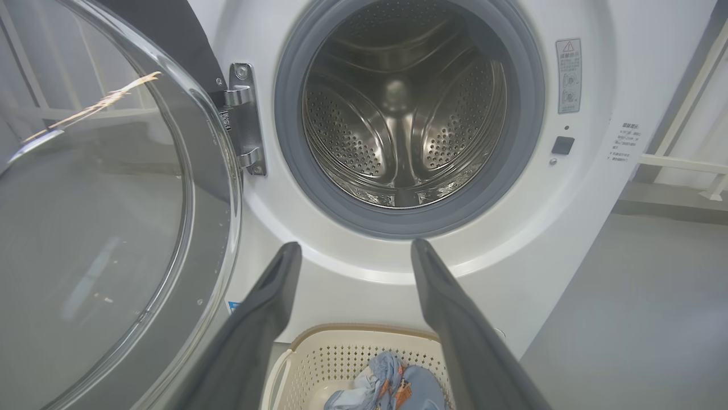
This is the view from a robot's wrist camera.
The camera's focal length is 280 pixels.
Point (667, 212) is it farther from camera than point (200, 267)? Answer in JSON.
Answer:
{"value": true}
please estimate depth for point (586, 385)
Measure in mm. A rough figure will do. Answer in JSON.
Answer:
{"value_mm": 522}
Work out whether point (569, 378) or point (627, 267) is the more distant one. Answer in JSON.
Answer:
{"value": "point (627, 267)"}
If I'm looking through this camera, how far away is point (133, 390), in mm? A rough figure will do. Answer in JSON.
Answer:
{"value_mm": 173}
